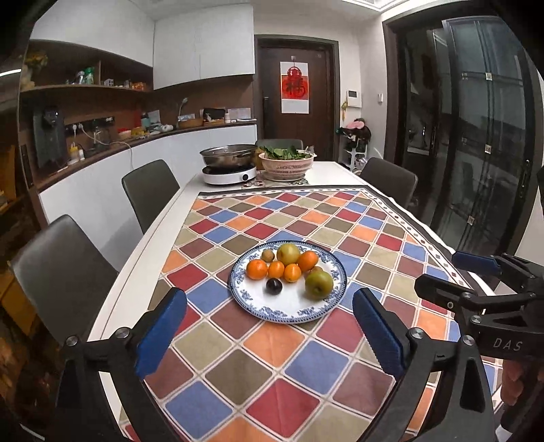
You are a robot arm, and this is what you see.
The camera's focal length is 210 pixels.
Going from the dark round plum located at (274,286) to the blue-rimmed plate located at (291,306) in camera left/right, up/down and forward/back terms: 2.8 centimetres to the right, 3.1 centimetres down and 1.9 centimetres back.
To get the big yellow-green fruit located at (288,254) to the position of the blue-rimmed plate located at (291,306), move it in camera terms 0.2 centimetres to the right, 8.1 centimetres down and 6.2 centimetres back.
